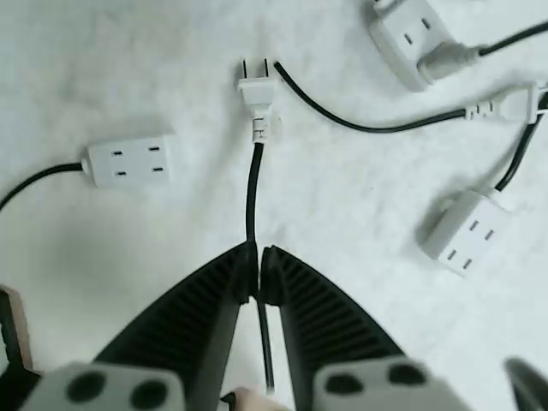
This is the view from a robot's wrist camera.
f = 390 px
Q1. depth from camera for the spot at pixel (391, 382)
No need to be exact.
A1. 3 inches from the camera.

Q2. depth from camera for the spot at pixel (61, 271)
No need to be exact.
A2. 10 inches from the camera.

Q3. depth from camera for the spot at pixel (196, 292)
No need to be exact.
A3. 4 inches from the camera.

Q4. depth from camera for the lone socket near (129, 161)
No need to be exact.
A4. 9 inches from the camera.

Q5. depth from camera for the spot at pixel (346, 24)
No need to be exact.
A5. 9 inches from the camera.

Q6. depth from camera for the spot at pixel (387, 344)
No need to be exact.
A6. 3 inches from the camera.

